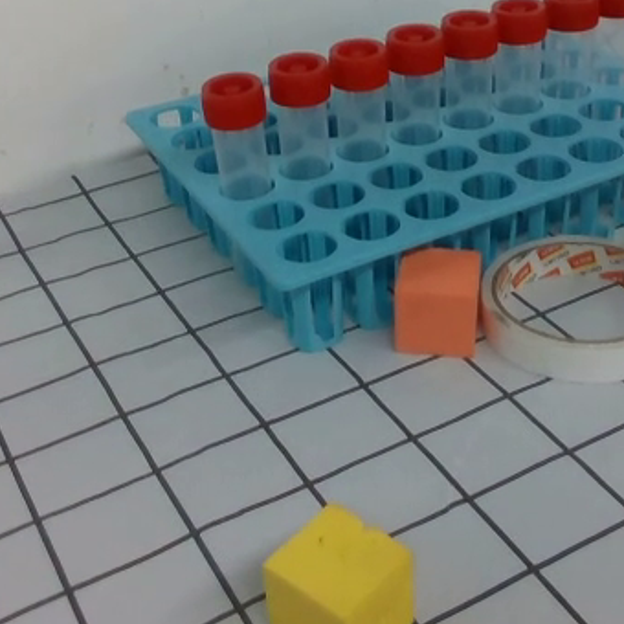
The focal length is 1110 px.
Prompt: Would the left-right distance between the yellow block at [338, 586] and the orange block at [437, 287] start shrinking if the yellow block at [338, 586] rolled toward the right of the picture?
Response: yes

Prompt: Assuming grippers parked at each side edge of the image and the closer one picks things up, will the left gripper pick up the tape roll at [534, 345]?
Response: no

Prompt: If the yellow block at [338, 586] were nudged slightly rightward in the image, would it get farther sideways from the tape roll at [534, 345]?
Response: no

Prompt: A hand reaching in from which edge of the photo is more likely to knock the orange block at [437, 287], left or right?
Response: right

